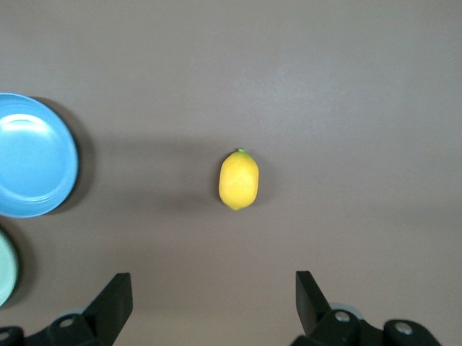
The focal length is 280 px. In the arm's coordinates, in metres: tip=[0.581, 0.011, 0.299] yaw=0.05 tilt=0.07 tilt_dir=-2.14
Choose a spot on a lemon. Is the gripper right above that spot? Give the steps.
Lemon: at (238, 187)
Where the gripper would land: (230, 184)
Gap right in the picture ≈ 0.012 m
Gap up in the picture ≈ -0.003 m
Picture right, in the arm's axes = (cos(yaw), sin(yaw)) = (cos(0.05), sin(0.05)) = (0.999, 0.050)
Picture up, in the arm's axes = (-sin(yaw), cos(yaw)) = (-0.050, 0.999)
Move = gap right * picture right + gap up * picture up = 0.012 * (0.999, 0.050) + (-0.003) * (-0.050, 0.999) = (0.012, -0.002) m
Goal = tip + move = (0.581, 0.011) + (0.012, -0.002) = (0.593, 0.009) m
Length of the move = sqrt(0.012^2 + (-0.002)^2) = 0.012 m
Lined up (within 0.02 m)? 0.012 < 0.02, so yes
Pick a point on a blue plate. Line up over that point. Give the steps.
Blue plate: at (39, 158)
Where the gripper would land: (230, 184)
Gap right in the picture ≈ -0.317 m
Gap up in the picture ≈ 0.036 m
Picture right, in the arm's axes = (cos(yaw), sin(yaw)) = (cos(0.05), sin(0.05)) = (0.999, 0.050)
Picture up, in the arm's axes = (-sin(yaw), cos(yaw)) = (-0.050, 0.999)
Move = gap right * picture right + gap up * picture up = -0.317 * (0.999, 0.050) + 0.036 * (-0.050, 0.999) = (-0.318, 0.020) m
Goal = tip + move = (0.581, 0.011) + (-0.318, 0.020) = (0.263, 0.031) m
Length of the move = sqrt((-0.318)^2 + 0.020^2) = 0.319 m
Lined up to begin with (within 0.02 m)? 0.319 >= 0.02, so no
